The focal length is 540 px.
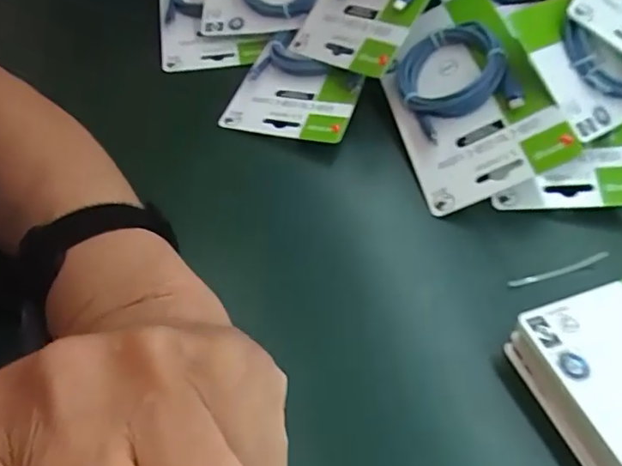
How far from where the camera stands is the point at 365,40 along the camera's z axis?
0.418 metres

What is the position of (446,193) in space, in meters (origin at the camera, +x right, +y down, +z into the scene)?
(0.092, -0.027, 0.375)

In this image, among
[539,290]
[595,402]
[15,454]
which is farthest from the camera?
[539,290]

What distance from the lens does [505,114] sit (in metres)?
0.374

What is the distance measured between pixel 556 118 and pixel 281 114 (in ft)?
0.644

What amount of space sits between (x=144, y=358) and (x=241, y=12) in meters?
0.421

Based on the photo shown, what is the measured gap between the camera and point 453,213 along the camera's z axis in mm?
373

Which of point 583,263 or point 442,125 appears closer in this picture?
point 583,263

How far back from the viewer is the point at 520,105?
1.213ft

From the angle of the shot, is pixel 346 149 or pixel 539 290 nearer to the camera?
pixel 539 290

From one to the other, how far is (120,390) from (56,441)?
1.7cm

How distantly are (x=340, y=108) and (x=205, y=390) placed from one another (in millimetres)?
327

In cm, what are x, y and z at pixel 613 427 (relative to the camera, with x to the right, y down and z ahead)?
(13.9, 8.9, 26.4)

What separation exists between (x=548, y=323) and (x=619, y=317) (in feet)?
0.126

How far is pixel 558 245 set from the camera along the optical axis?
0.359 metres

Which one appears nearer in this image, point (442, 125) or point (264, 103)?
point (442, 125)

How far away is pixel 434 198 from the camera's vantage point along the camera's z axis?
37.7 centimetres

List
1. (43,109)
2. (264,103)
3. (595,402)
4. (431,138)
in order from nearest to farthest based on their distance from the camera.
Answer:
(595,402)
(43,109)
(431,138)
(264,103)

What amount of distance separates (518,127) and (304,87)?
16.7 cm

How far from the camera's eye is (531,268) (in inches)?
13.75

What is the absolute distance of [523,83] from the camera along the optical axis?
0.367m

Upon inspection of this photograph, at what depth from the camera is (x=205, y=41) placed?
1.600 ft

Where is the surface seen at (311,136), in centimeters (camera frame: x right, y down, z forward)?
(0.1, -7.3, 40.5)
